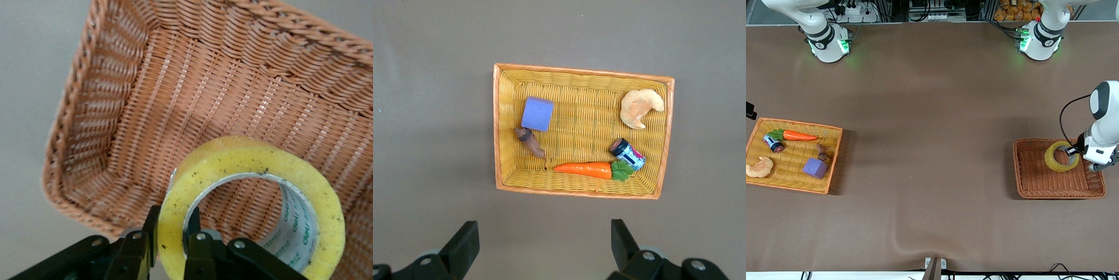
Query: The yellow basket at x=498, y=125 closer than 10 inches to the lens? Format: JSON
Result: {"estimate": false}
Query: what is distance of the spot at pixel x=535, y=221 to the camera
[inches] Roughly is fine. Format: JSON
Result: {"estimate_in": 24}
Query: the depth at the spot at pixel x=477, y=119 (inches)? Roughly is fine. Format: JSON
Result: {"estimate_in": 22}
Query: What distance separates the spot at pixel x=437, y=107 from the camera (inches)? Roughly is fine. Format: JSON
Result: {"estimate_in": 22}
